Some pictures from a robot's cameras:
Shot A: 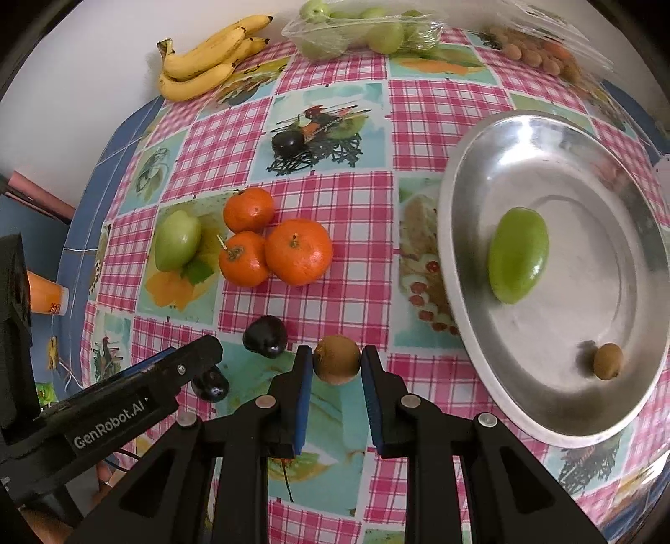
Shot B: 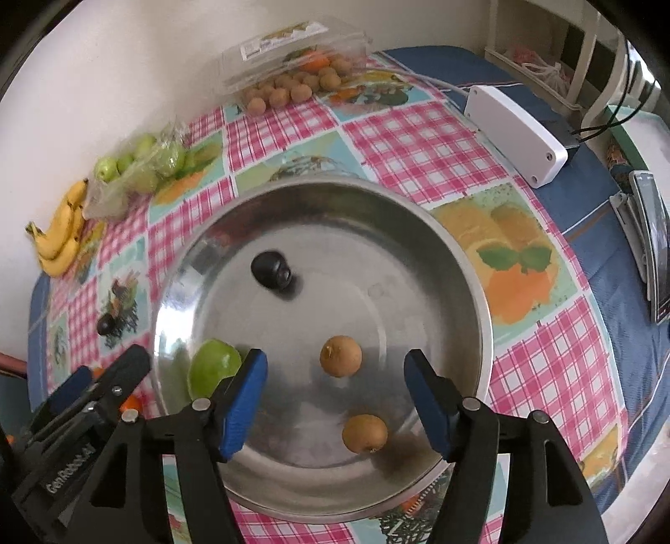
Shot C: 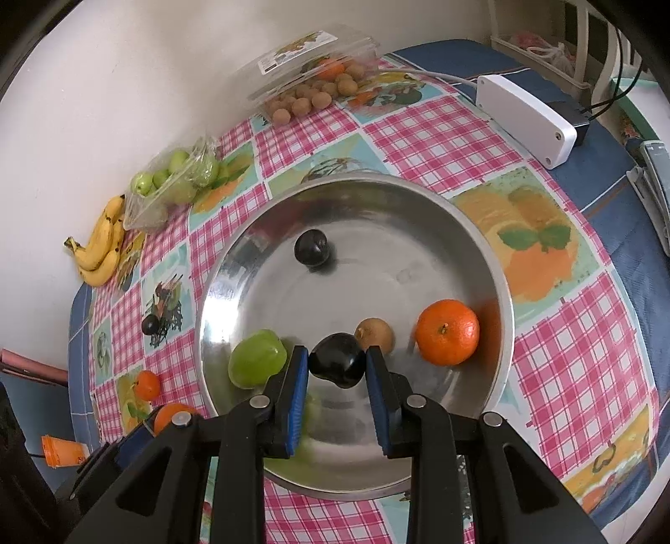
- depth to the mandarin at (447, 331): 13 cm
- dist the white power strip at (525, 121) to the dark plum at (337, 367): 26 cm
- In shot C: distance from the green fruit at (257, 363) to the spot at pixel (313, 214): 13 cm
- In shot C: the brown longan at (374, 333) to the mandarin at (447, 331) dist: 4 cm
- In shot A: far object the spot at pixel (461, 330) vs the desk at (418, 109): The desk at (418, 109)
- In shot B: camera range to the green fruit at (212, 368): 14 cm
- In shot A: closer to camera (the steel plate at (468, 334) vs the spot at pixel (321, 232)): The steel plate at (468, 334)
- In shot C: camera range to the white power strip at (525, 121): 15 cm
